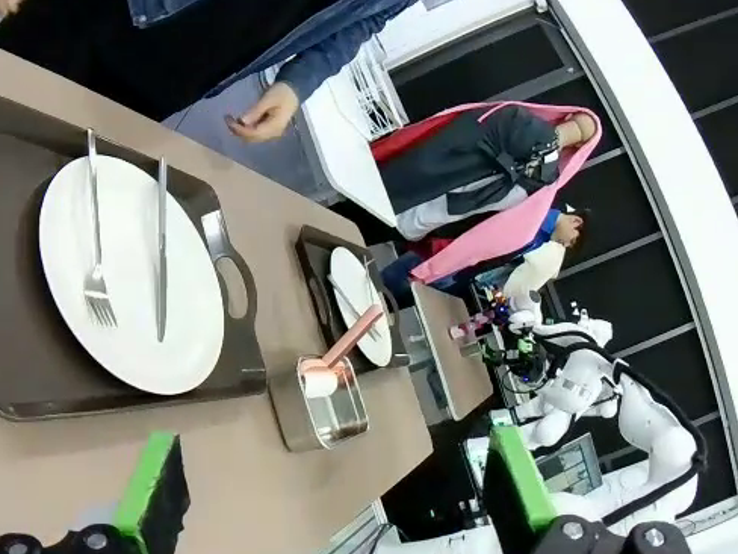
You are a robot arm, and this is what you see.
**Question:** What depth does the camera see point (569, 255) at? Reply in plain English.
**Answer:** About 4.76 m from the camera.

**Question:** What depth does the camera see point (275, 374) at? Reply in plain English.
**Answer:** About 0.73 m from the camera.

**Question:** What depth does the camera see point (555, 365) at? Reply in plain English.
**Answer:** About 1.33 m from the camera.

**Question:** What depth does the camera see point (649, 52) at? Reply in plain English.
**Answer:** About 4.33 m from the camera.

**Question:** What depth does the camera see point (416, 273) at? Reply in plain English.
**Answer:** About 2.32 m from the camera.

